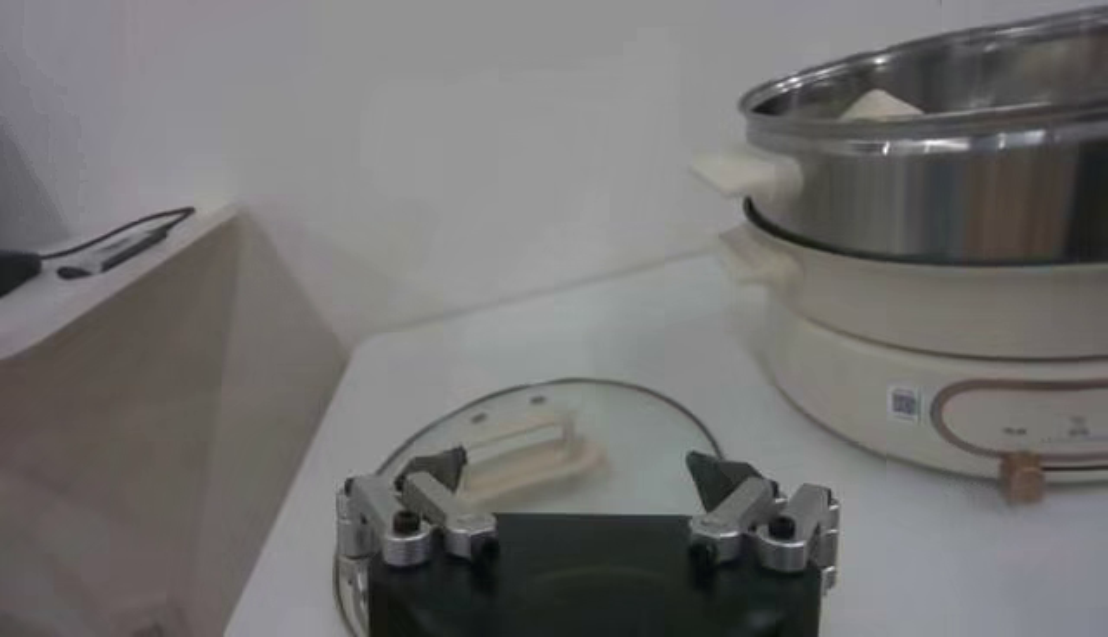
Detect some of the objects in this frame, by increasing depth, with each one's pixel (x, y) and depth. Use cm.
stainless steel steamer pot: [1004, 163], 25.0 cm
cream electric cooker: [925, 227], 28.1 cm
glass pot lid: [563, 445], 39.2 cm
black electronic device: [104, 258], 45.4 cm
black electronic device: [16, 267], 47.3 cm

